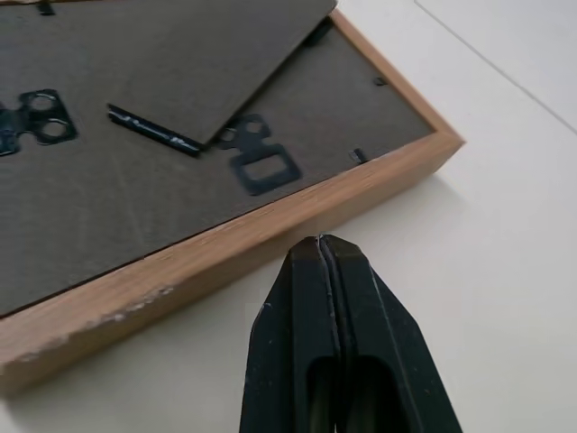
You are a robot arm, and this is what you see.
<question>From where the camera sits, does the spot at pixel (314, 61) lie nearer than the spot at pixel (271, 310)?
A) Yes
B) No</question>
<answer>B</answer>
<question>Is the spot at pixel (388, 240) out past 20 cm from the camera?
A) Yes
B) No</question>
<answer>B</answer>
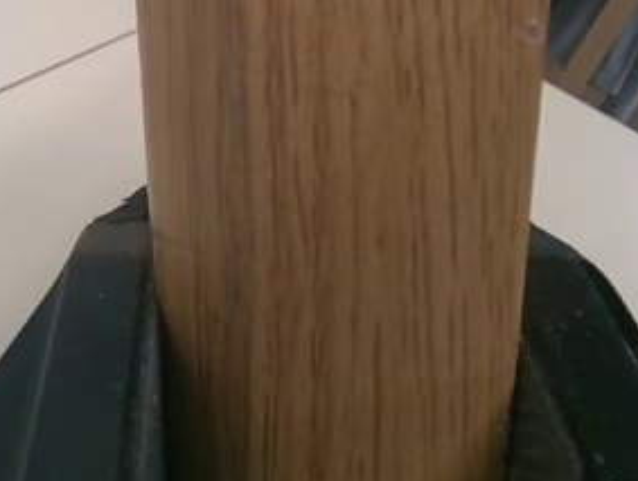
<question>From where the camera sits, does the spot at pixel (66, 62) lie nearer than the spot at pixel (411, 208)?
A) Yes
B) No</question>
<answer>B</answer>
<question>Is the spot at pixel (48, 80) out past 20 cm from the camera?
A) No
B) Yes</question>
<answer>B</answer>
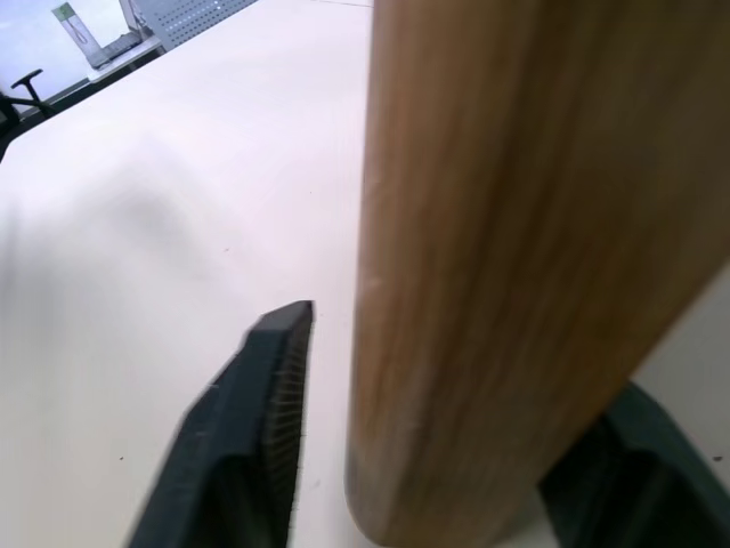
<question>From where the camera sits, does the spot at pixel (432, 412) lie nearer than the spot at pixel (181, 219)?
A) No
B) Yes</question>
<answer>B</answer>
<question>Is the spot at pixel (179, 448) out past 4.4 cm from the camera?
A) No
B) Yes</question>
<answer>B</answer>
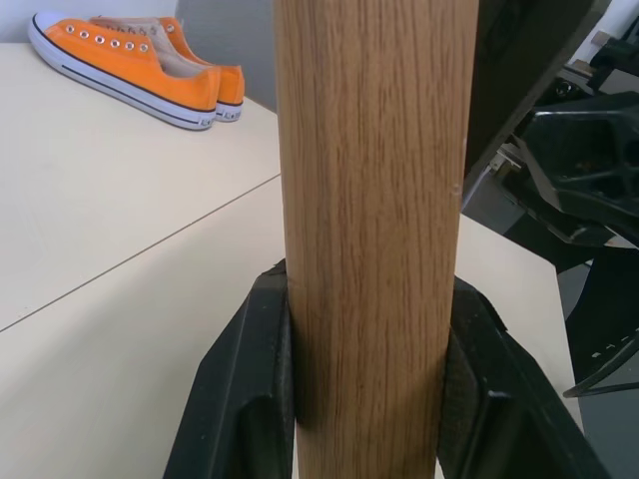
<question>From where the camera sits, does the spot at pixel (53, 290) lie nearer than the spot at pixel (350, 325)?
A) Yes
B) No</question>
<answer>B</answer>
<question>Is the spot at pixel (414, 390) out past 20 cm from the camera?
A) No
B) Yes</question>
<answer>A</answer>
